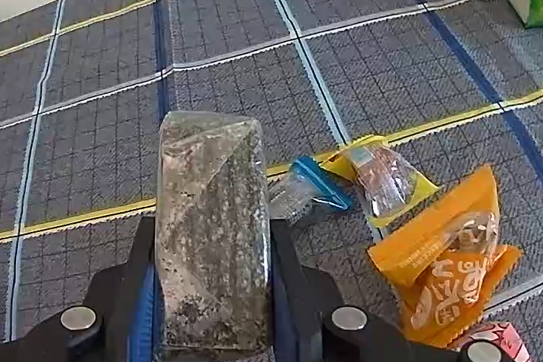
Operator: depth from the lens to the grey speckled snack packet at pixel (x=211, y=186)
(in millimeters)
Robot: 105
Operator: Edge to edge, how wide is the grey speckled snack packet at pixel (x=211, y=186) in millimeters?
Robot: 25
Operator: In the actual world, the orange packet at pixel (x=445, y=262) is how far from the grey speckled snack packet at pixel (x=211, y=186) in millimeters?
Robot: 122
